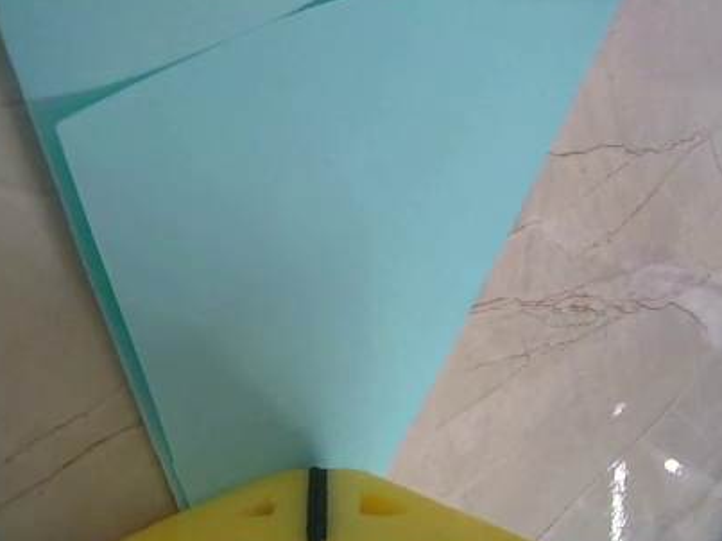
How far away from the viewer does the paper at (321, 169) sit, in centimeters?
7.9 centimetres
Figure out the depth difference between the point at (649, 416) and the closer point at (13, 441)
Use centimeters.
11.0 centimetres
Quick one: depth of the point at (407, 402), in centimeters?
10.3 centimetres
